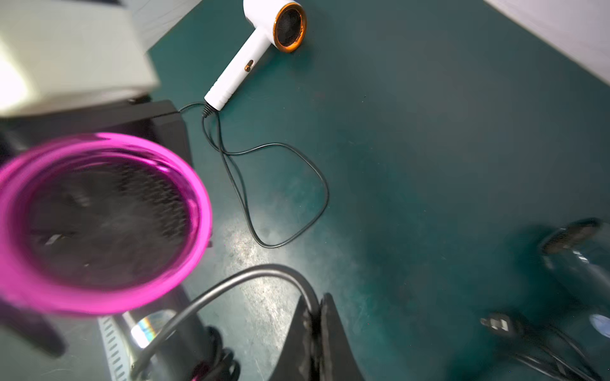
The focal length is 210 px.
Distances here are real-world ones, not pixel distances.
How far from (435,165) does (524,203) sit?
0.116 meters

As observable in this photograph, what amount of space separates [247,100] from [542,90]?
1.602 ft

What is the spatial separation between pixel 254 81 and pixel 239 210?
25.1 cm

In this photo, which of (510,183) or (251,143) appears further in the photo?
(251,143)

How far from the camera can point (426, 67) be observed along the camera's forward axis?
364 millimetres

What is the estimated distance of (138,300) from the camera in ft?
0.303

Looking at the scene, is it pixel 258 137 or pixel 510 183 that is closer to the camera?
pixel 510 183

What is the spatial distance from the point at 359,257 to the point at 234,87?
379 millimetres

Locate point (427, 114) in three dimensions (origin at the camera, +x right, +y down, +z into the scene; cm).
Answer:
(18.5, -10.6, 34.4)

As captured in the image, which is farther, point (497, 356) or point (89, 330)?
point (89, 330)

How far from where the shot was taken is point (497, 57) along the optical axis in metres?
0.341

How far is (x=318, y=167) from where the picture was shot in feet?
1.205

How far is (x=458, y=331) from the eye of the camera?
0.272m

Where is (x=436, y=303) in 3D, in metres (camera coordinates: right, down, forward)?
(0.165, 0.145, 0.284)

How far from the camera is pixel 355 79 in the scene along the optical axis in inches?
15.37

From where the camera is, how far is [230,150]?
1.376ft

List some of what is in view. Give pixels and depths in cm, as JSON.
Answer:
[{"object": "white dryer", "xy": [264, 35], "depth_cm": 40.7}]

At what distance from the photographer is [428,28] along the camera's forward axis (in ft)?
1.248
